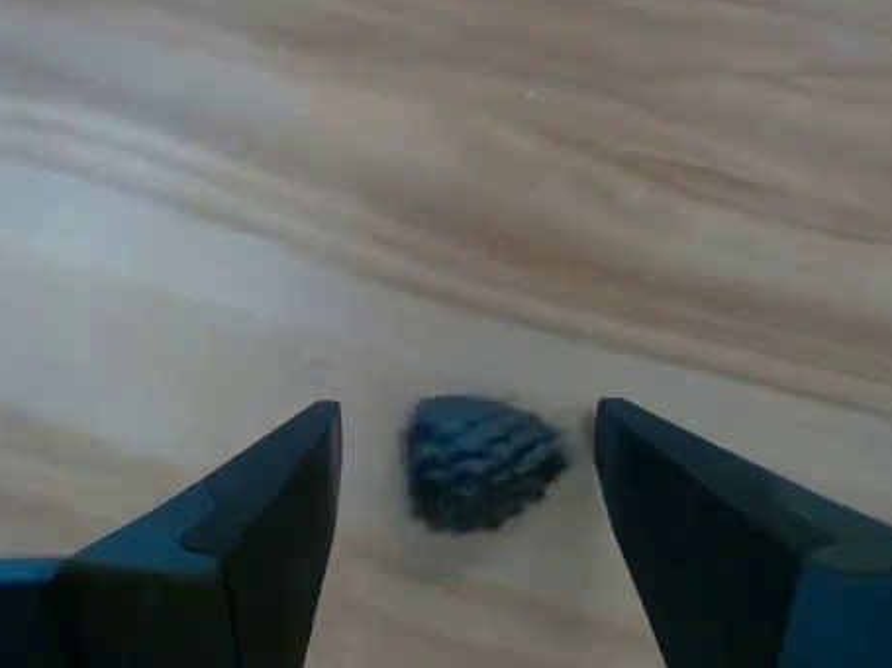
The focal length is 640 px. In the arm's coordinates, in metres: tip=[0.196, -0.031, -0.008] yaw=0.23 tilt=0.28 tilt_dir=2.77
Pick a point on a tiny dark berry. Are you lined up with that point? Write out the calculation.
Tiny dark berry: pixel (477, 465)
Spot straight below the gripper: (474, 423)
Gap right in the image: about 0.000 m
Gap up in the image: about -0.007 m
Image right, in the arm's axes = (cos(yaw), sin(yaw)) = (cos(0.23), sin(0.23)) = (0.974, 0.228)
Image up, in the arm's axes = (-sin(yaw), cos(yaw)) = (-0.228, 0.974)
Move = gap right * image right + gap up * image up = 0.000 * (0.974, 0.228) + (-0.007) * (-0.228, 0.974) = (0.002, -0.007) m
Target = tip + move = (0.196, -0.031) + (0.002, -0.007) = (0.198, -0.038) m
Length of the move = sqrt(0.002^2 + (-0.007)^2) = 0.007 m
Lined up (within 0.02 m)? 0.007 < 0.02, so yes
